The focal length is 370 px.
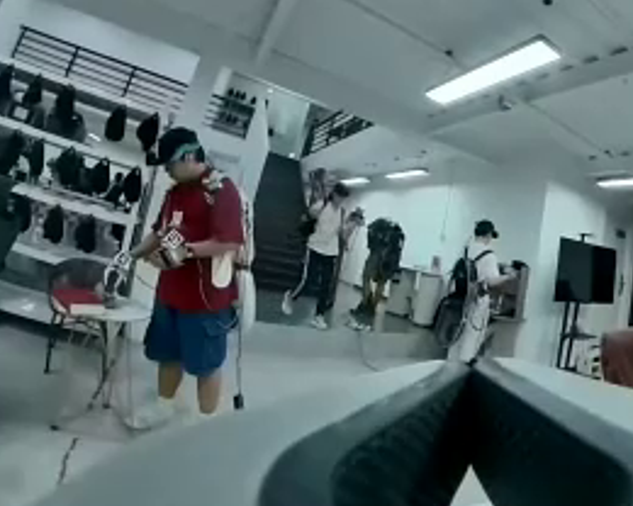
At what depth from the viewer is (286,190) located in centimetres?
546.9

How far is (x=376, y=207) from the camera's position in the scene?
601.9cm

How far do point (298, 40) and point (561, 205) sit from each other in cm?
340.4

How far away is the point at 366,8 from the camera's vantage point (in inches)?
85.12

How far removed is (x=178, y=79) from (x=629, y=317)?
9.304 meters

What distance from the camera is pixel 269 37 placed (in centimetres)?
293.1

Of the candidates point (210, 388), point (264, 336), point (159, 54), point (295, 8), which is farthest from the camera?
point (159, 54)

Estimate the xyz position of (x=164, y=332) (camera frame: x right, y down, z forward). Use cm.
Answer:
(-86.0, 44.6, 219.7)

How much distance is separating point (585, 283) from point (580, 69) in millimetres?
2526

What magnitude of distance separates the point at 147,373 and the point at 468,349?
2659mm

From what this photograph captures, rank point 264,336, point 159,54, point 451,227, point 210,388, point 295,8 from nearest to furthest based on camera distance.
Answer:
point 210,388 → point 295,8 → point 264,336 → point 451,227 → point 159,54

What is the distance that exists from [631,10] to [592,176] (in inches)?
109.87

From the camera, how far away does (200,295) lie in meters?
2.016

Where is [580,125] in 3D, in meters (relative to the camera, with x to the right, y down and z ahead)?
(2.642, -1.293, 2.928)

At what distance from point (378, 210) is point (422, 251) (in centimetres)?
124.2

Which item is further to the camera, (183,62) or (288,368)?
(183,62)

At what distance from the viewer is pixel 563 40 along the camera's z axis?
6.013 feet

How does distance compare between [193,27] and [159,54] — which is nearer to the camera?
[193,27]

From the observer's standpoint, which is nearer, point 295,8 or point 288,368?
point 295,8

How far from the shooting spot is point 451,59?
251.8 cm

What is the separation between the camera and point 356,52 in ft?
10.031

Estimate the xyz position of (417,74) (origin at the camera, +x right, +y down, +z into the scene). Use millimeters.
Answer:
(857, -1676, 3102)

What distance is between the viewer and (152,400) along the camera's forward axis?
255.3 centimetres
